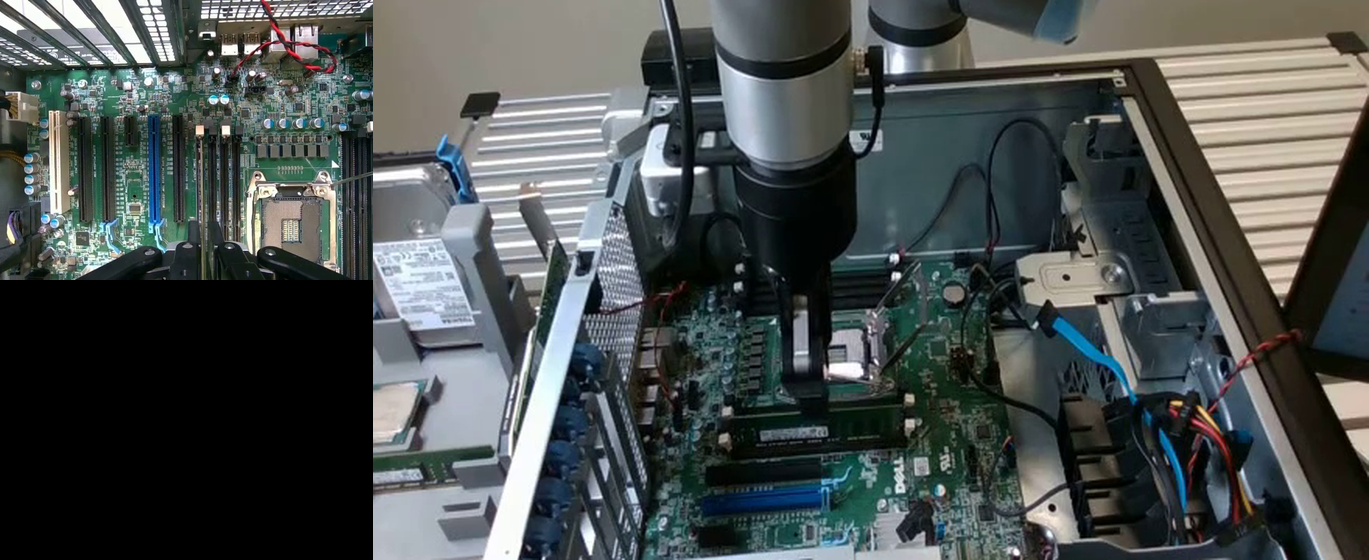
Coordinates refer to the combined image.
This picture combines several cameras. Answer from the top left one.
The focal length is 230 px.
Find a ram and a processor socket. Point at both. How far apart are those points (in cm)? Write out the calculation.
Ram: at (202, 187), depth ≈ 19.4 cm
Processor socket: at (291, 224), depth ≈ 19.5 cm
Gap across the image ≈ 8.3 cm
Depth gap = 19.5 − 19.4 = 0.1 cm
Total distance = √(gap across the image² + depth gap²) = √(8.3² + 0.1²) = 8.3 cm
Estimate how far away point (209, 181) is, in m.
0.197
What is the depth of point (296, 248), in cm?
19.5
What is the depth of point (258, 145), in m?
0.193
